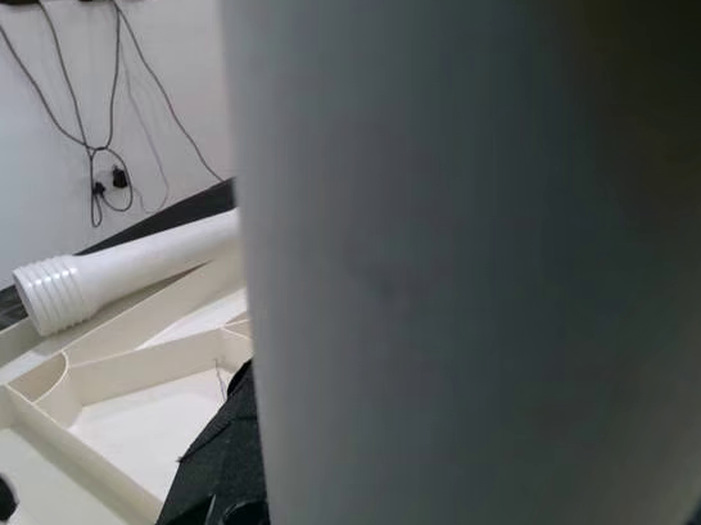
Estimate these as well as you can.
- How far apart, point to point, are the surface at (335, 145) and the surface at (643, 283)? Roughly is fine.
- 1 inch
- What is the direct line distance between the leg seen at (479, 292) and the surface at (30, 335)?
1) 11 inches
2) 16 inches
- 2
- Depth reading at the leg seen at (479, 292)?
1) 2 inches
2) 8 inches
3) 18 inches
4) 4 inches
- 1
